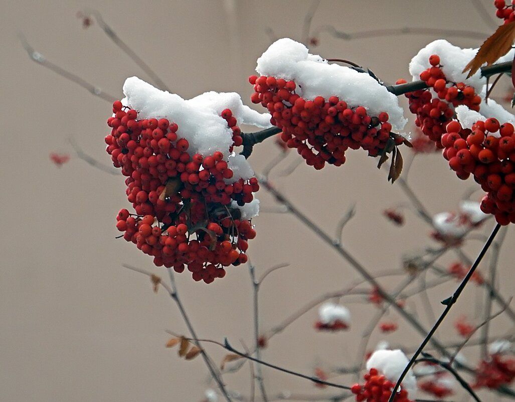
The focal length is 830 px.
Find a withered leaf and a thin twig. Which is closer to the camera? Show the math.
Withered leaf: at (392, 166), depth ≈ 57.3 cm
Thin twig: at (347, 257), depth ≈ 107.9 cm
Depths: 57.3 < 107.9
Answer: withered leaf
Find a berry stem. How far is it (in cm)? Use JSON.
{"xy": [255, 139], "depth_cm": 58.3}
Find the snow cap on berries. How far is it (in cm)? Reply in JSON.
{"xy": [328, 80], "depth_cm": 55.3}
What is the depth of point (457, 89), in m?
0.56
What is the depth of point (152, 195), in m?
0.55
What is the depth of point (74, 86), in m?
1.48
